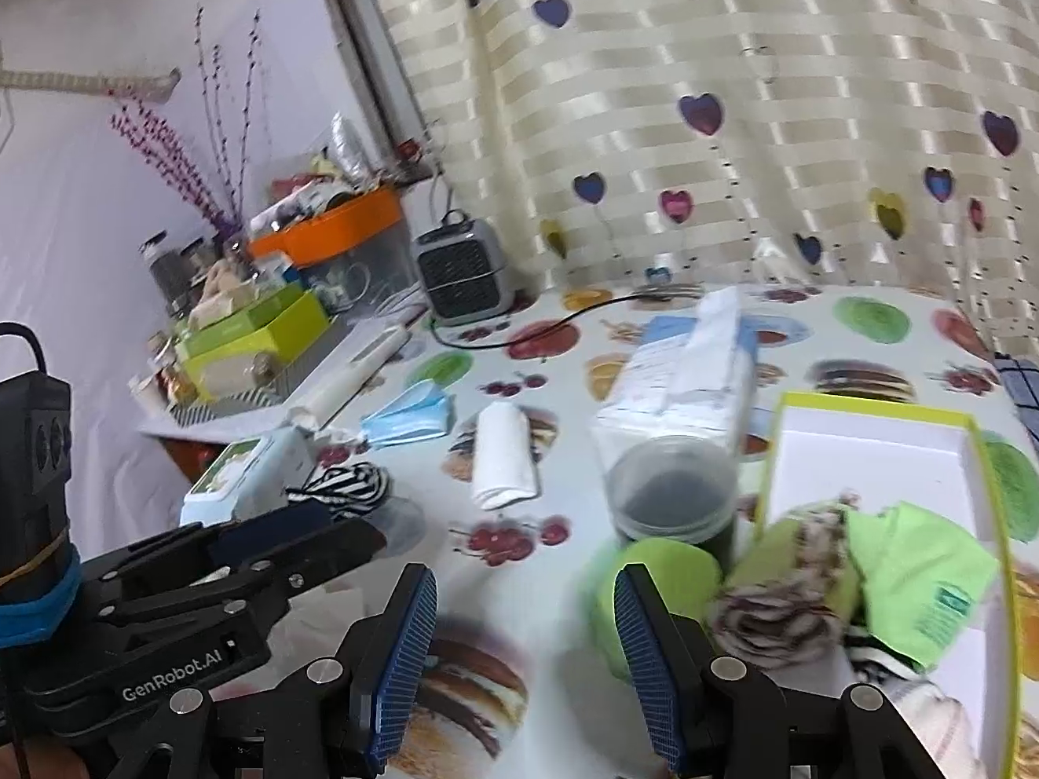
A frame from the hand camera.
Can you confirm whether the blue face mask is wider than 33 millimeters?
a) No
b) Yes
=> b
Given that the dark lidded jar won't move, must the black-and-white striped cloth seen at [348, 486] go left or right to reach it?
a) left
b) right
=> b
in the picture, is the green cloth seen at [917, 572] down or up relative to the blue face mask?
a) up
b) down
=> b
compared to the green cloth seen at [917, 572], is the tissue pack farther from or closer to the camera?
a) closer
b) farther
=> b
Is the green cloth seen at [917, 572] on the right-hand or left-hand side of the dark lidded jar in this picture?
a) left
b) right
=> b
